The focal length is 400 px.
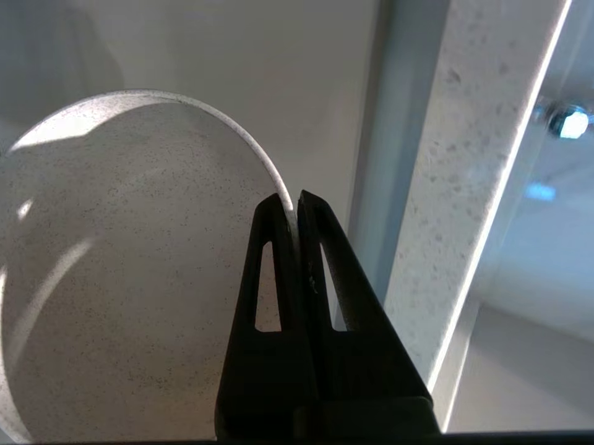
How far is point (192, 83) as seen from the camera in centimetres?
26.2

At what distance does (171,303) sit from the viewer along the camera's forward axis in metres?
0.175

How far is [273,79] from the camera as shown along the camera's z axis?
241 mm

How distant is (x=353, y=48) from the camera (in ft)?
0.706

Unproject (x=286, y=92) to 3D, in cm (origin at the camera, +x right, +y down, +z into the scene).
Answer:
(-0.7, -7.9, 24.1)

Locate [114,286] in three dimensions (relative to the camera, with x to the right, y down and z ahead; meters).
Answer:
(-0.083, 0.029, 0.173)

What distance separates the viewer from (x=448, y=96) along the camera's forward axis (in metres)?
0.187

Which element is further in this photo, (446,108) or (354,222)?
(354,222)

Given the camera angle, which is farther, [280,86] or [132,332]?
[280,86]

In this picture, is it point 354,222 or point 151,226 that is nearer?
point 151,226

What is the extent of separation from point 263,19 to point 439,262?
0.169 metres

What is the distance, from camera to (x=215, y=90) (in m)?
0.259

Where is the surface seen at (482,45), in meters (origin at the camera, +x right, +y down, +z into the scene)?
(0.077, -0.074, 0.173)

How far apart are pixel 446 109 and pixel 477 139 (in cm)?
2.0

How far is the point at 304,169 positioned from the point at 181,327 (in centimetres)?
13.1

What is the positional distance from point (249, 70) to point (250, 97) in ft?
0.055

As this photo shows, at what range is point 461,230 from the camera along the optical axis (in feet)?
0.691

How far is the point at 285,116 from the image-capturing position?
249mm

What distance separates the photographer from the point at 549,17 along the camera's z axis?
0.523 ft

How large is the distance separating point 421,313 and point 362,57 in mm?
150

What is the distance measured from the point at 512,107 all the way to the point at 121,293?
0.190 m
